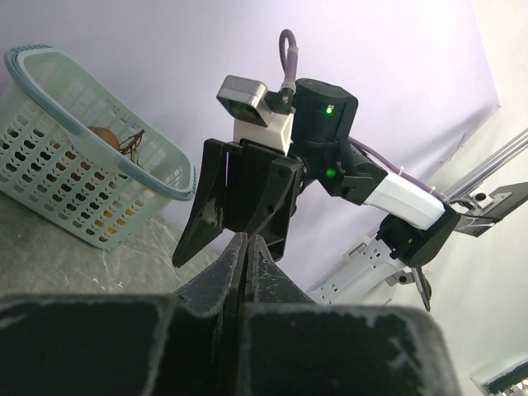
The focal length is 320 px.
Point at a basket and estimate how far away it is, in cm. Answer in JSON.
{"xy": [61, 171], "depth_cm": 43.5}
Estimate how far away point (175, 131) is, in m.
0.71
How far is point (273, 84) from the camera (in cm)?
71.5
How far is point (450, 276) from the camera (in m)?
1.44
